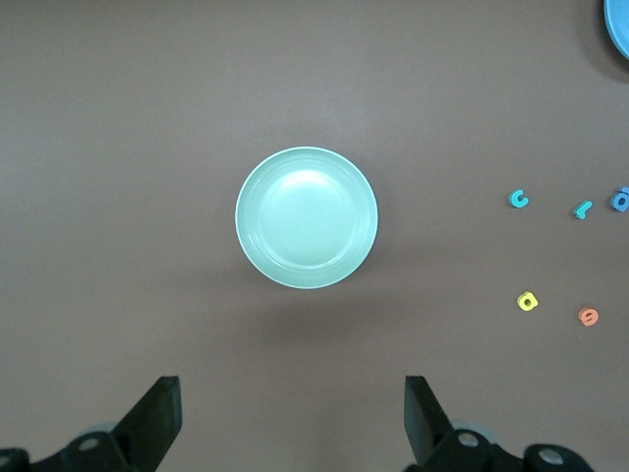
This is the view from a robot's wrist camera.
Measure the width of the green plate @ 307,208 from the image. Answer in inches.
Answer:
7.7 inches
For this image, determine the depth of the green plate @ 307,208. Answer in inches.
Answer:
21.5 inches
